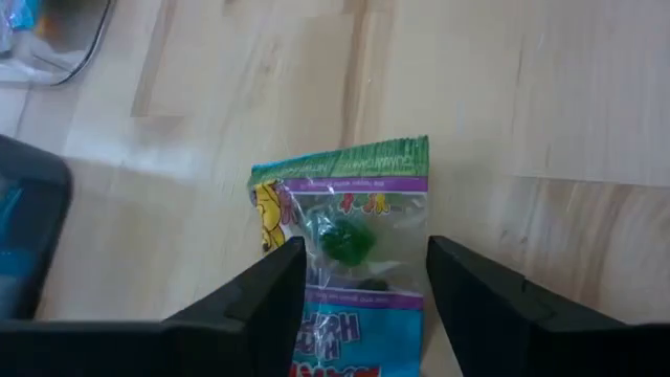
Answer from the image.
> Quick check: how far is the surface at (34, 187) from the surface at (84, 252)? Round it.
4 cm
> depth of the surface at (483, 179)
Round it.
11 cm
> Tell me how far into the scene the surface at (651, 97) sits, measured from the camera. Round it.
10 cm
